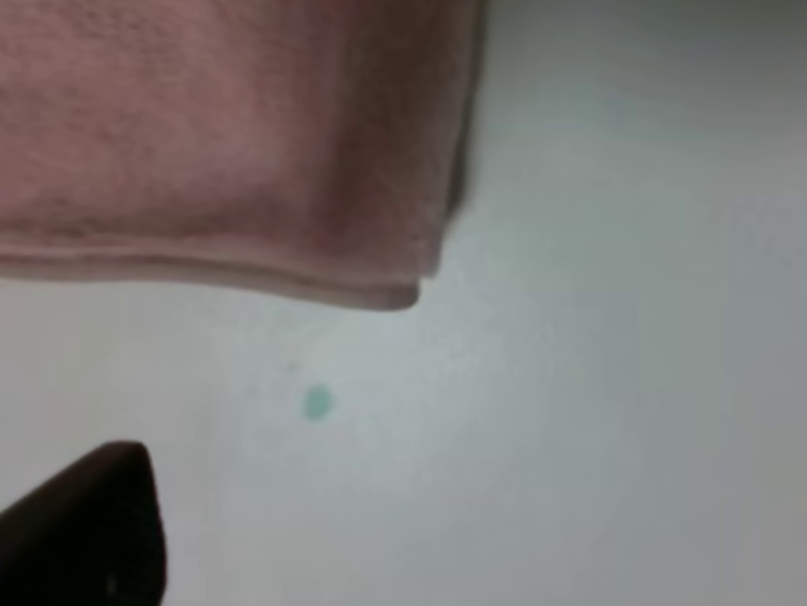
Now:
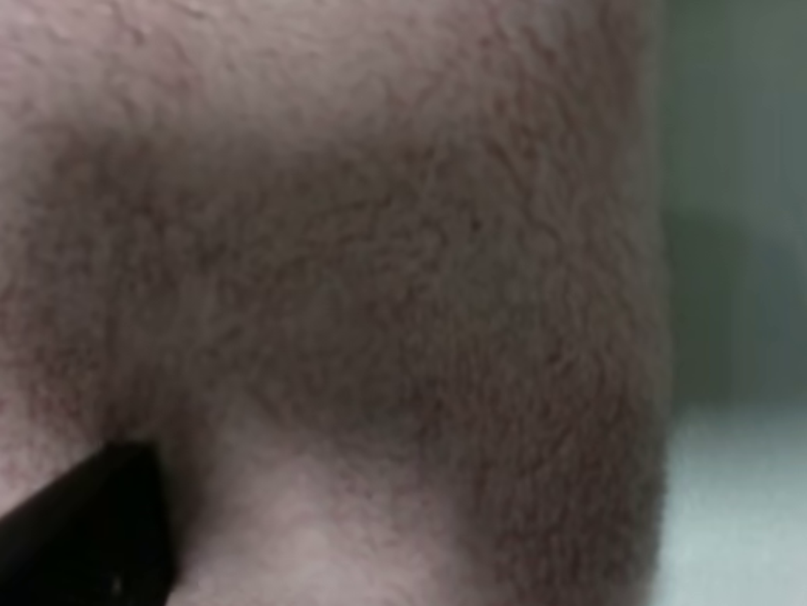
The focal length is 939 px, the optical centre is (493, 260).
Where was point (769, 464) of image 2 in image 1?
[544, 44]
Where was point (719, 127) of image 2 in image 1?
out of view
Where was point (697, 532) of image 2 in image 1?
[498, 93]
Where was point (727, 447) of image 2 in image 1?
[518, 30]
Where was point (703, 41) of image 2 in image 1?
out of view
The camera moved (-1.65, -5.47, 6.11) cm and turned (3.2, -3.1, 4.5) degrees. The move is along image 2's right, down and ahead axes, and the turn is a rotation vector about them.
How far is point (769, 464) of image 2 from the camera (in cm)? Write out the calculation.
In image 1: (544, 44)
Lens distortion: small
With the camera's turn undone = (544, 44) rotated by (-3.2, 3.1, -4.5) degrees = (579, 93)
Disparity in y = 93 − 464 = -371 px
Pixels from centre = 93 − 260 = -167 px
Depth = (focal length × move down − pixels from centre × move ahead) / disparity = (939 × (-5.47) − (-167) × 6.11) / (-371) = (-5136.33 − (-1020.37)) / (-371) = -4115.96 / (-371) = 11.1 cm
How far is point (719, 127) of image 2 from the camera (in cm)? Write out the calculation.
In image 1: out of view, so can't triangulate
Depth by eye ≈ 10.0 cm
